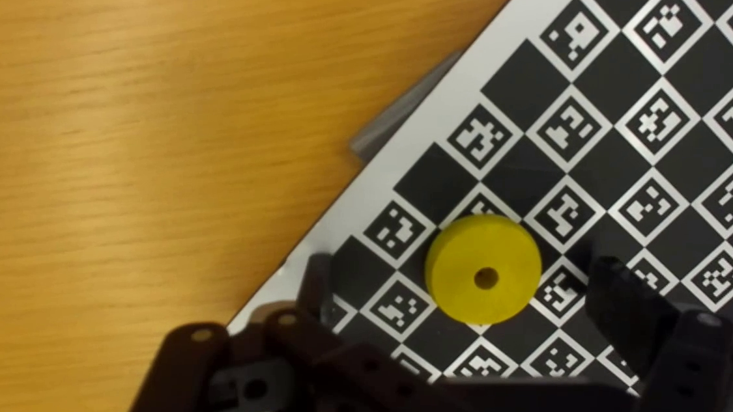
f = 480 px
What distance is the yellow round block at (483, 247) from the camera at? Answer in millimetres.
About 149 mm
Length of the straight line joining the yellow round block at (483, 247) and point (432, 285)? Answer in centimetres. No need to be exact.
About 2 cm
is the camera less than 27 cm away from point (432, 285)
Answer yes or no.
Yes
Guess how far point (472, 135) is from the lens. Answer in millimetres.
About 148 mm
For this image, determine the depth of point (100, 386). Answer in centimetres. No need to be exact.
About 20 cm
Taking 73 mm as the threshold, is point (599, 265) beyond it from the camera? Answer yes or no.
Yes
